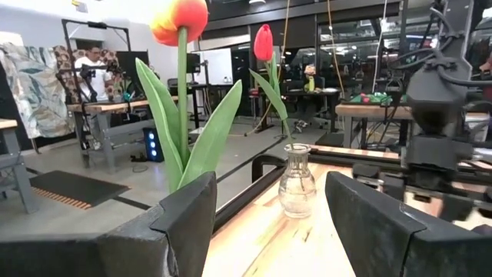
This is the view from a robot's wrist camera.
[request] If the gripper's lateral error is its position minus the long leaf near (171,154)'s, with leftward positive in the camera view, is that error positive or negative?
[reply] Negative.
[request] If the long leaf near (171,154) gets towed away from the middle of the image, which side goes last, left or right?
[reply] Right.
